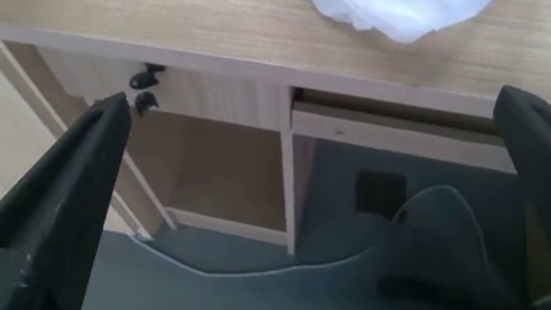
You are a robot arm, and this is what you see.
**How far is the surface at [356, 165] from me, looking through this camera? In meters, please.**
About 1.174m.

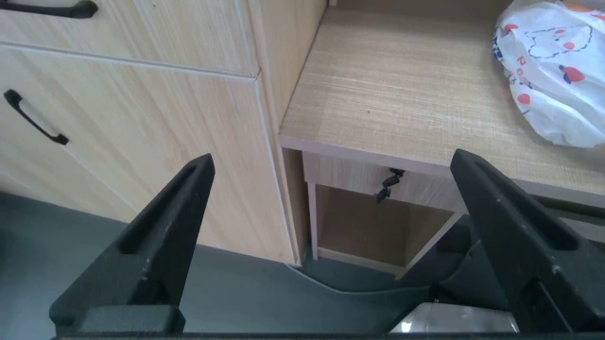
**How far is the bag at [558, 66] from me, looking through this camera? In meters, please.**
About 0.362m.

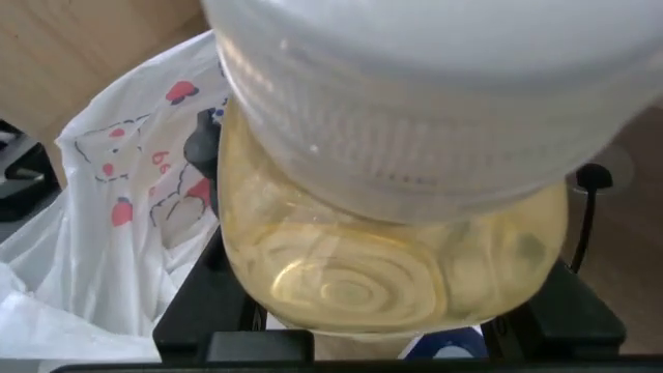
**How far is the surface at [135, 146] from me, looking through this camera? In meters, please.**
About 0.295m.

